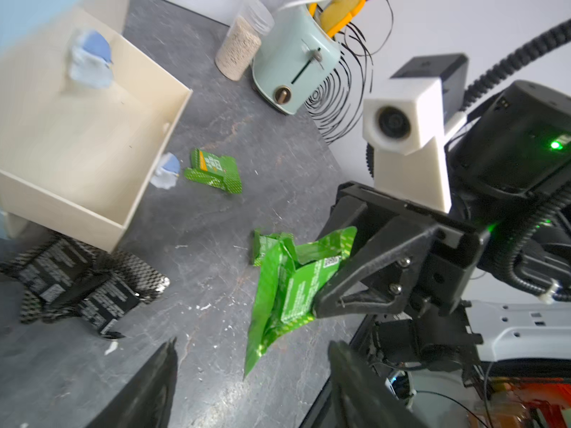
hand lateral shift for the green packet at x=213, y=170: Left: 5.8 centimeters
the green packet at x=213, y=170 observed depth: 35.3 centimeters
